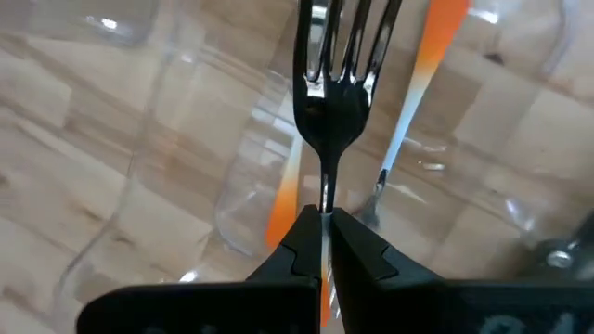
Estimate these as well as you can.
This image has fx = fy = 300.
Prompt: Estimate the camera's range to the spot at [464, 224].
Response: Roughly 7.3 inches

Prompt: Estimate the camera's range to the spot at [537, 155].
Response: Roughly 6.8 inches

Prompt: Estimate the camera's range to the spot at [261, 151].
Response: Roughly 8.0 inches

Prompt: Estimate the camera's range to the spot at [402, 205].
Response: Roughly 7.6 inches

